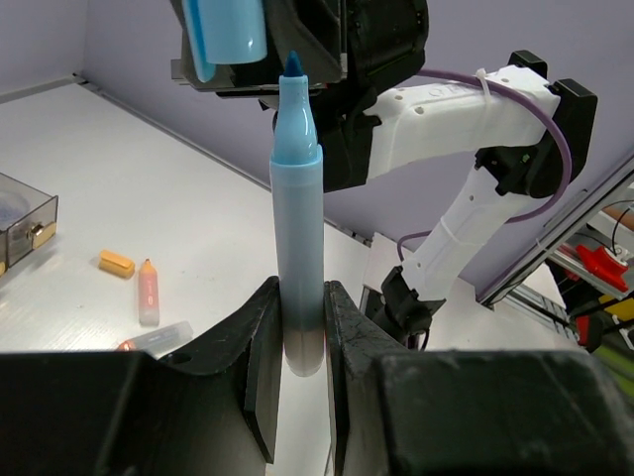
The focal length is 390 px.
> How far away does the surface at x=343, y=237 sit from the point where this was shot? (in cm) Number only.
81.8
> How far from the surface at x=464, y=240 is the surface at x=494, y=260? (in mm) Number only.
417
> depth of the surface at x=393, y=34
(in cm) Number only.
24.9
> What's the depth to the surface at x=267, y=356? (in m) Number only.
0.076
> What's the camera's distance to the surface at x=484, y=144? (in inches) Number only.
13.9
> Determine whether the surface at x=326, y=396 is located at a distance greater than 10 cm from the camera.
No
